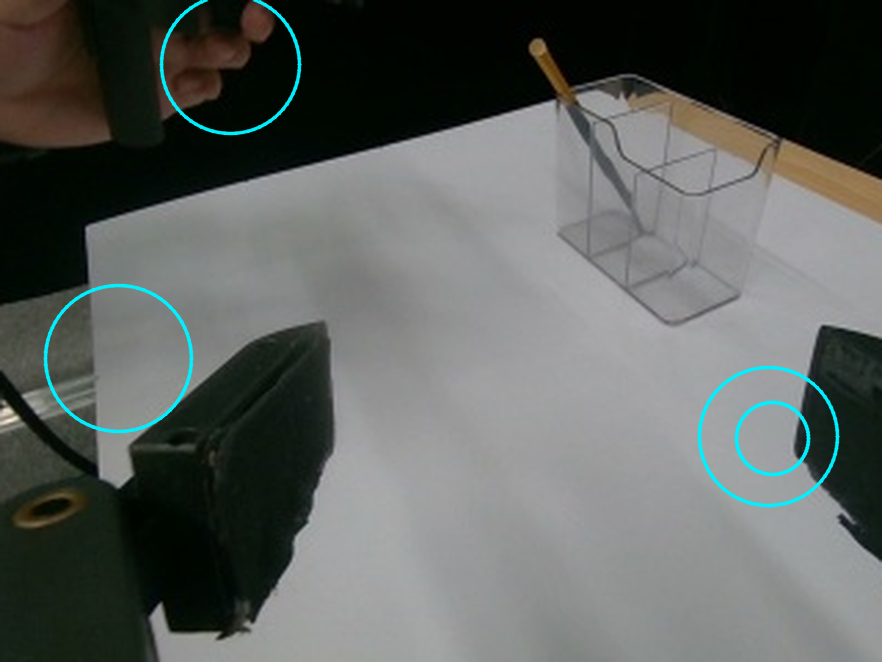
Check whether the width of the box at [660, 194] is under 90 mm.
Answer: no
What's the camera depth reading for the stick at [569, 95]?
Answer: 367 mm or so.
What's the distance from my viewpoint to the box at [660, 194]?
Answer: Looks like 311 mm.
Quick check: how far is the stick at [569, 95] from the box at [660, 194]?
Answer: That's roughly 101 mm.
